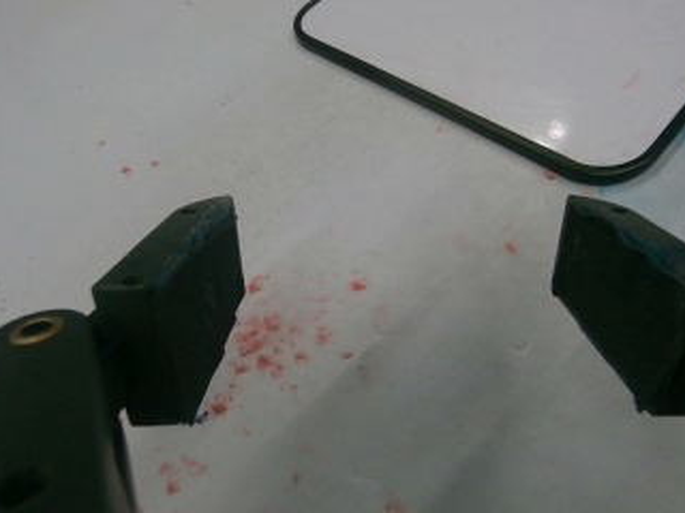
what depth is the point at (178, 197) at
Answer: 175 mm.
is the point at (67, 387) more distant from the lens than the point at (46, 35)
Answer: No.
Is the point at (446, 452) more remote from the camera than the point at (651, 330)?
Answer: Yes.
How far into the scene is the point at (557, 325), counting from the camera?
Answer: 118 mm.
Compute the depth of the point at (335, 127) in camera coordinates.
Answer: 174 mm.
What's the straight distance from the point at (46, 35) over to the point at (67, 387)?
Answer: 273 mm.
